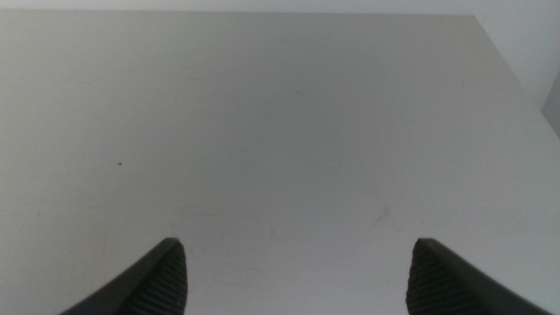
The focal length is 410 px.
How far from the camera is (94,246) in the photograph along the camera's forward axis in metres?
0.279

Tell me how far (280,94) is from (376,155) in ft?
0.424

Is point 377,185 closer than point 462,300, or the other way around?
point 462,300

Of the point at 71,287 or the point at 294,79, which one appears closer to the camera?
the point at 71,287

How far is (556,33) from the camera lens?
0.593 m

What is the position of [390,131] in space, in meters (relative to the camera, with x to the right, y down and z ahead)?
(0.100, -0.023, 0.373)

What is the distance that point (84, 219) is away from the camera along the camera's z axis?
11.68 inches

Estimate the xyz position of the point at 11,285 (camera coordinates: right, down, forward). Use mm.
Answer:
(-168, 80, 256)

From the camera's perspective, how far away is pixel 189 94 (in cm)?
42.7

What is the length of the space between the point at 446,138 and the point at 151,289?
1.085 feet

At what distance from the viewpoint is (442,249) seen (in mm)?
108

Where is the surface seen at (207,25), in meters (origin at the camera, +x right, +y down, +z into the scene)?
(-0.100, -0.183, 0.568)

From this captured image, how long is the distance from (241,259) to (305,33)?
363mm

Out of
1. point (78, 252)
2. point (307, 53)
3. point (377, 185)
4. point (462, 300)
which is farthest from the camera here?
point (307, 53)

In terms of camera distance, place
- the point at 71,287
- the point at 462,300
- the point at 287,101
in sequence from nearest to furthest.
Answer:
the point at 462,300 → the point at 71,287 → the point at 287,101

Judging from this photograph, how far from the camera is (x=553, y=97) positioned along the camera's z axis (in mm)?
634

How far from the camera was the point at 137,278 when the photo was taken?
0.295 feet

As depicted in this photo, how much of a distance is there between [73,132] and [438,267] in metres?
0.362

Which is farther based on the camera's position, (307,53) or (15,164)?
(307,53)

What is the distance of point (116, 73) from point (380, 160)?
0.309 meters

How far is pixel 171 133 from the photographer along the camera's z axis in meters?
0.375

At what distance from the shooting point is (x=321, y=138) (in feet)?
1.208

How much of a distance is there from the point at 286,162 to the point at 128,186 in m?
0.127
